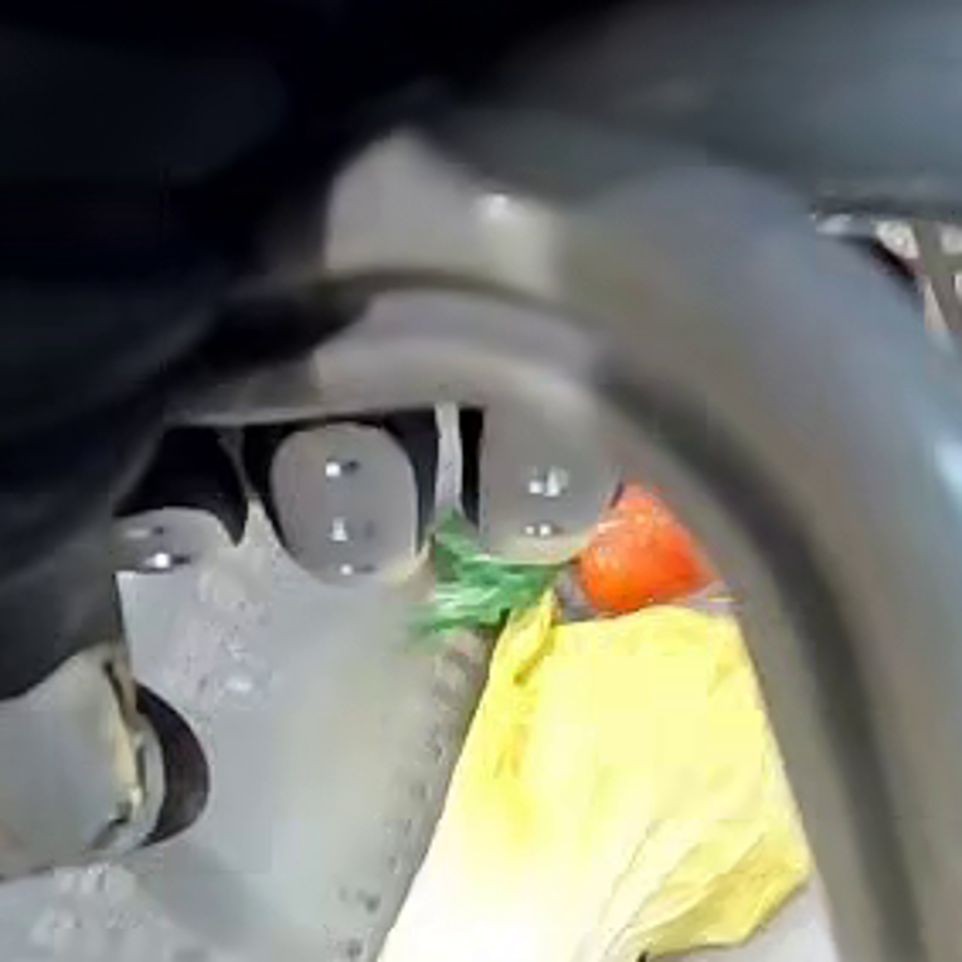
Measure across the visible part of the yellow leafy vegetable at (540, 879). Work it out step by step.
True span ≈ 8.7 cm
Edges: (434, 839), (711, 944)
Span in pixels = √((711 - 434)² + (944 - 839)²) = 296 px
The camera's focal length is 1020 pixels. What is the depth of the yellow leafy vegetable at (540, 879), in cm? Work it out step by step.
Depth = focal length · true span / span in pixels = 1020 · 8.7 / 296 = 30.0 cm
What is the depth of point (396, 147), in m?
0.053
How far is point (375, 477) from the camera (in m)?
0.100
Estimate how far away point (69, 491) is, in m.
0.061
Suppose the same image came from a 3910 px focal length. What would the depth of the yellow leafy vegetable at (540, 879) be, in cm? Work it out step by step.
Depth = focal length · true span / span in pixels = 3910 · 8.7 / 296 = 114.9 cm
